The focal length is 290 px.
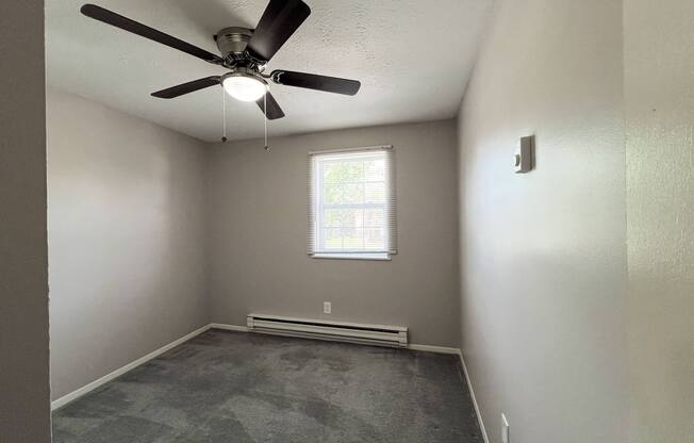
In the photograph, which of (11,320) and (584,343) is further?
(584,343)

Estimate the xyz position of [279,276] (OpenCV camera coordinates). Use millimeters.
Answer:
(-820, 665, 3479)

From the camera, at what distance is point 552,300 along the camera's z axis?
83 cm

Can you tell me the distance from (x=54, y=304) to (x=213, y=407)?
143cm

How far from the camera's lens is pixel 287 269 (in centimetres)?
345

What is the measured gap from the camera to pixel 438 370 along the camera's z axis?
2.60 meters

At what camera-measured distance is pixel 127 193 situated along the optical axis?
9.01 feet

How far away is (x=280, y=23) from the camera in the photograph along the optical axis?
1.18 m

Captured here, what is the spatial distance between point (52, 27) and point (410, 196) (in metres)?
2.82

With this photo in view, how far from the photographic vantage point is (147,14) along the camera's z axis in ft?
4.69

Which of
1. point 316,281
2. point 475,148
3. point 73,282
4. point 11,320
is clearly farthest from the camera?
point 316,281

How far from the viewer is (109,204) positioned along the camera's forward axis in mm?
2584

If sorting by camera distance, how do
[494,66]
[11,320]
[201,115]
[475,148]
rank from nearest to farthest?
[11,320]
[494,66]
[475,148]
[201,115]

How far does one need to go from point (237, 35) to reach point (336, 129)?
181 centimetres

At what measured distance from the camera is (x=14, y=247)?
45 centimetres

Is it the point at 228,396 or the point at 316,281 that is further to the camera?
the point at 316,281

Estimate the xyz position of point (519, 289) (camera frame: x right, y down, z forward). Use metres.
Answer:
(0.67, 0.26, 1.10)

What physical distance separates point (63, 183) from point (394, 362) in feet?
10.4

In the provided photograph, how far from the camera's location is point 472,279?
2.15 m

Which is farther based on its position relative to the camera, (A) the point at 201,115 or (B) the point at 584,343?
(A) the point at 201,115

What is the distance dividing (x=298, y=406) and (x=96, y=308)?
194 centimetres

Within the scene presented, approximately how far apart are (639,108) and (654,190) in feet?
0.44

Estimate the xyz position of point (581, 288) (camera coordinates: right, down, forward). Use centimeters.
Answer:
(56, 16, 68)
